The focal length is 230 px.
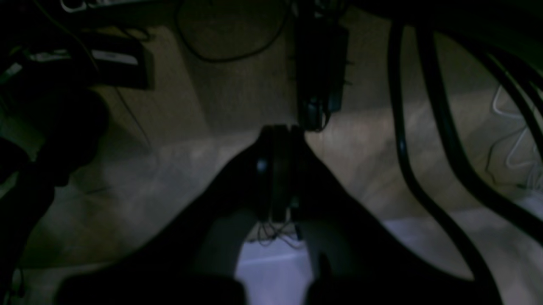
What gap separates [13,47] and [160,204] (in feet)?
2.096

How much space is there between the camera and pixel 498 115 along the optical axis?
31.02 inches

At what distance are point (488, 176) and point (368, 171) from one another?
0.592 meters

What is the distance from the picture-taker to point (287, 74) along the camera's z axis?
60.3 centimetres

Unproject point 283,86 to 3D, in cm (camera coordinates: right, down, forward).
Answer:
(1.9, -18.6, 62.6)

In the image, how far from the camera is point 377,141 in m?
0.781

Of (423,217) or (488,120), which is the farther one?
(423,217)

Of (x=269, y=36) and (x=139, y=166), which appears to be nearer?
(x=269, y=36)

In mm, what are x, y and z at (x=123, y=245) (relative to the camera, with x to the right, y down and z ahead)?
(-753, 445, 1127)

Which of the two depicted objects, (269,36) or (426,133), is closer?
(269,36)

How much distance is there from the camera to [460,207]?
1.147m

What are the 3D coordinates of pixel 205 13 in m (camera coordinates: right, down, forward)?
(-0.153, -0.309, 0.500)

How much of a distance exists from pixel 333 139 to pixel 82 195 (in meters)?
0.956

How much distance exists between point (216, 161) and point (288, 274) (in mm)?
725

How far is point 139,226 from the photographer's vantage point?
3.379 ft

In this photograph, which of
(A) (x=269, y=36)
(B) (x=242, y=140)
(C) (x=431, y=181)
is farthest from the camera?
(C) (x=431, y=181)

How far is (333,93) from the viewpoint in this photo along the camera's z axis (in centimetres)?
59.1

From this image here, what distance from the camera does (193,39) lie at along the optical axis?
1.746 ft

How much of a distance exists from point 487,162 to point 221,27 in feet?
3.685

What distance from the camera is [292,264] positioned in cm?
116.7

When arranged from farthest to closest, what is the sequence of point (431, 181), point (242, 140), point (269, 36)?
point (431, 181), point (242, 140), point (269, 36)

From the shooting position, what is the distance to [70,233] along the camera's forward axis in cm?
103.7

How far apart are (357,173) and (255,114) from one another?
0.465 m
